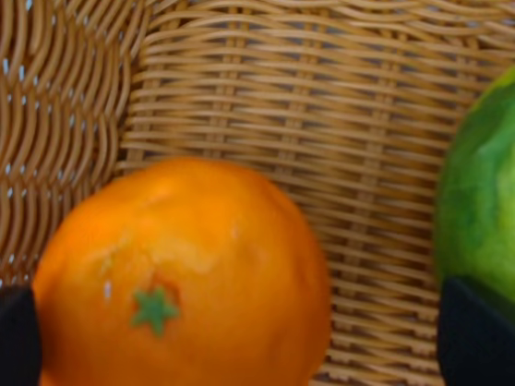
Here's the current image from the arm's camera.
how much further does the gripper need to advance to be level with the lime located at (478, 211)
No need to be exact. approx. 3 centimeters
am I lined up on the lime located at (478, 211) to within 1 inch no
